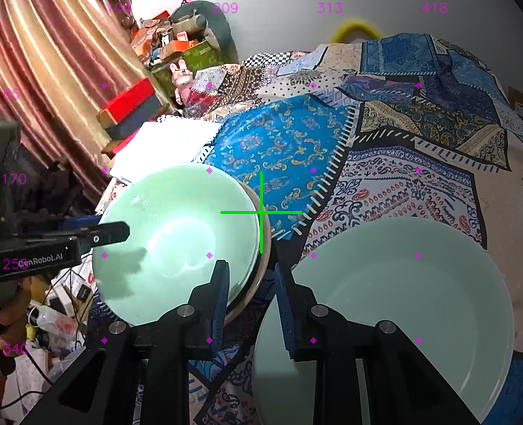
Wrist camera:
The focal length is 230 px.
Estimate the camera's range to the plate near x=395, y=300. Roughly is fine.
0.13m
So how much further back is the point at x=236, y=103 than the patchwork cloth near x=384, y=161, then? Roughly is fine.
0.53m
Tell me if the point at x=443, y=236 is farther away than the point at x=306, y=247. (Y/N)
N
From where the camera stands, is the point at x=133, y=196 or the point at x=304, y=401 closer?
The point at x=304, y=401
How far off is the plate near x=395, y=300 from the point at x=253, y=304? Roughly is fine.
0.11m
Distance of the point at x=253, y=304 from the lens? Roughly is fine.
0.18m
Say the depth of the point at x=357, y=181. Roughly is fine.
0.22m
